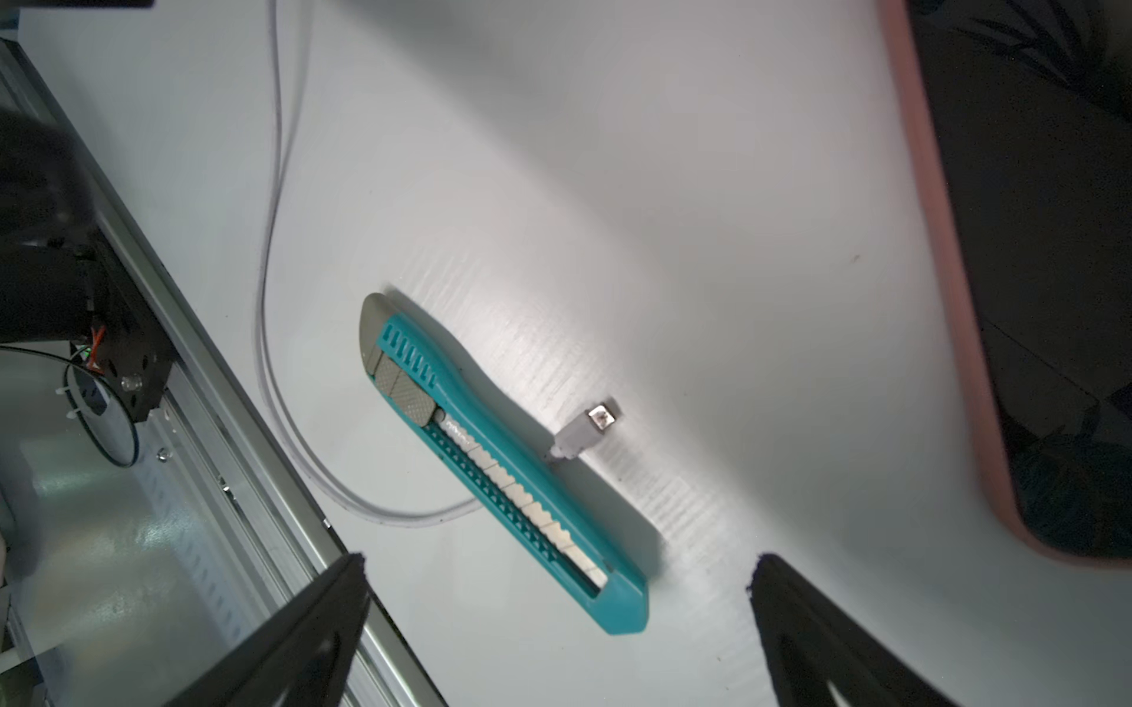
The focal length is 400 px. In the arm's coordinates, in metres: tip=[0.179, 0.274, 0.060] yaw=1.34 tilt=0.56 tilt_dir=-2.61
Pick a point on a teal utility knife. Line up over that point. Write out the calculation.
Teal utility knife: at (502, 465)
Where the gripper would land: (618, 488)
Offset right in the picture ≈ -0.040 m
Offset up in the picture ≈ 0.006 m
Picture right, in the arm's axes = (cos(yaw), sin(yaw)) = (cos(1.34), sin(1.34)) = (0.229, 0.973)
Picture up, in the arm's axes = (-sin(yaw), cos(yaw)) = (-0.973, 0.229)
Move = offset right * picture right + offset up * picture up = -0.040 * (0.229, 0.973) + 0.006 * (-0.973, 0.229) = (-0.015, -0.038) m
New position = tip + move = (0.179, 0.274) + (-0.015, -0.038) = (0.164, 0.236) m
Length of the move = sqrt((-0.015)^2 + (-0.038)^2) = 0.041 m
Already lined up (within 0.02 m)? 0.041 >= 0.02, so no
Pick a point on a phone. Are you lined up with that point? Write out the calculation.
Phone: at (956, 294)
Where the gripper would land: (618, 488)
Offset right in the picture ≈ 0.086 m
Offset up in the picture ≈ 0.063 m
Picture right, in the arm's axes = (cos(yaw), sin(yaw)) = (cos(1.34), sin(1.34)) = (0.229, 0.973)
Picture up, in the arm's axes = (-sin(yaw), cos(yaw)) = (-0.973, 0.229)
Move = offset right * picture right + offset up * picture up = 0.086 * (0.229, 0.973) + 0.063 * (-0.973, 0.229) = (-0.042, 0.098) m
New position = tip + move = (0.179, 0.274) + (-0.042, 0.098) = (0.137, 0.372) m
Length of the move = sqrt((-0.042)^2 + 0.098^2) = 0.107 m
Lined up (within 0.02 m)? 0.107 >= 0.02, so no
